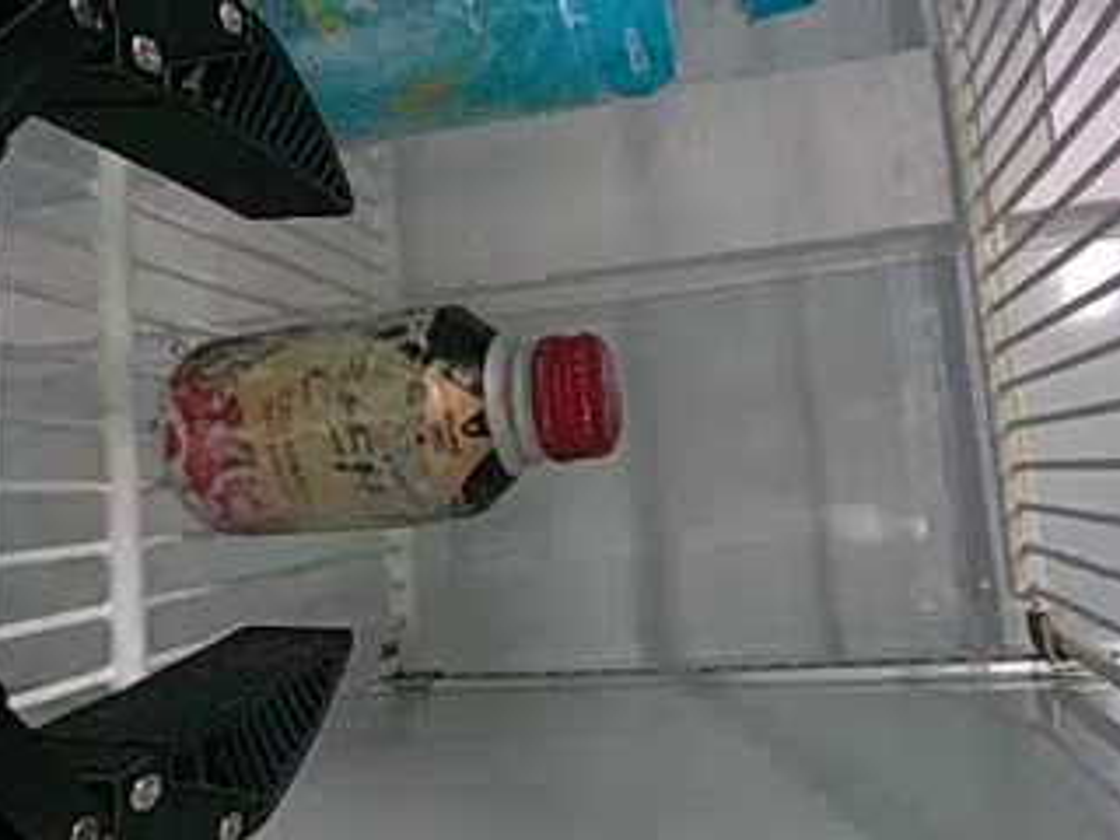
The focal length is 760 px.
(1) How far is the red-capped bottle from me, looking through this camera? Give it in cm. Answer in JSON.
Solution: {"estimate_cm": 20.5}
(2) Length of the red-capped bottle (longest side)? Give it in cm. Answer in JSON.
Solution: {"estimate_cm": 13.2}
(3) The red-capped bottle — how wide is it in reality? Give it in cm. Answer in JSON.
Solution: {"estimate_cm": 5.9}
